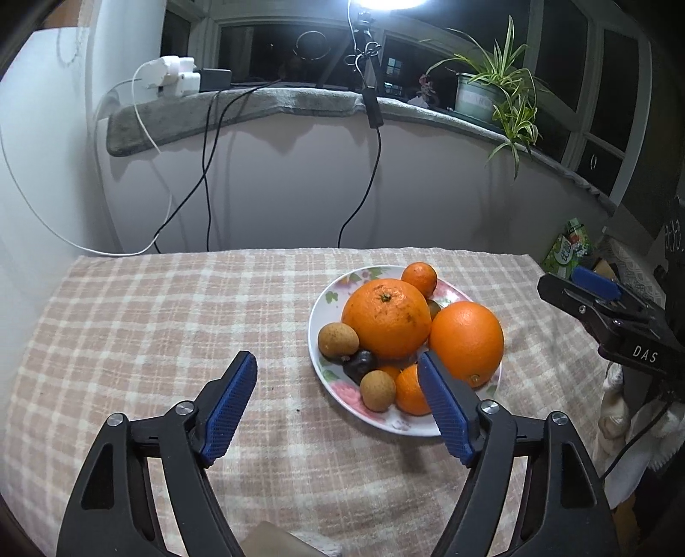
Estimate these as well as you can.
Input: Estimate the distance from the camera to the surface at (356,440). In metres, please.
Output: 0.171
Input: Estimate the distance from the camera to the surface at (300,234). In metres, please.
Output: 0.488
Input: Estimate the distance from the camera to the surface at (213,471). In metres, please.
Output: 0.135
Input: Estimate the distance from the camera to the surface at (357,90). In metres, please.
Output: 0.332
